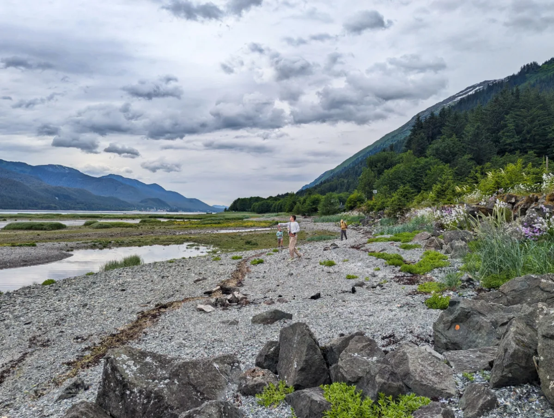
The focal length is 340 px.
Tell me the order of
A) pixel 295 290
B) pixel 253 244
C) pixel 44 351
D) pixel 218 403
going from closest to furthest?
pixel 218 403
pixel 44 351
pixel 295 290
pixel 253 244

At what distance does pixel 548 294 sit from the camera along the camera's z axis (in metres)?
8.50

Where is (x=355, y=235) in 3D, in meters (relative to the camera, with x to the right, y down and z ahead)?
(9.94, 3.39, 43.44)

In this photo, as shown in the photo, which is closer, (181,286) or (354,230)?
(181,286)

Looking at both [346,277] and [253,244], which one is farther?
[253,244]

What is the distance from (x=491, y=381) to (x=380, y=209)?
217ft

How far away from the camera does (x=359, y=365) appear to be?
6.48 m

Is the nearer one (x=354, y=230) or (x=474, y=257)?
(x=474, y=257)

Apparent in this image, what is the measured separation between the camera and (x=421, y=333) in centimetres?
909

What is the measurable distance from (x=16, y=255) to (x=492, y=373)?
47.9 m

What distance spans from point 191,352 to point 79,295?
14.0m

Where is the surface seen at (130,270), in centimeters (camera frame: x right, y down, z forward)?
(-1182, 496, 2769)

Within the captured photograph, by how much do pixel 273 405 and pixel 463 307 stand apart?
494 centimetres

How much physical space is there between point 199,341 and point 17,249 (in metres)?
45.5

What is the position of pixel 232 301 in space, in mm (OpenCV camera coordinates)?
(-2063, 4277, 15961)

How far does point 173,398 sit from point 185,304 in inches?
418

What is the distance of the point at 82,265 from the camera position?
34750 millimetres

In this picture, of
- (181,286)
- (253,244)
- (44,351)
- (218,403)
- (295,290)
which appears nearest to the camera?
(218,403)

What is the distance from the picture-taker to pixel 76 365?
35.4 feet

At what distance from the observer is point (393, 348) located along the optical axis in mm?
8438

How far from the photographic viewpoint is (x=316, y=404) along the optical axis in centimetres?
604

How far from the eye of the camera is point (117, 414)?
6.68m

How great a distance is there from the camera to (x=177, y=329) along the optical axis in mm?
12805
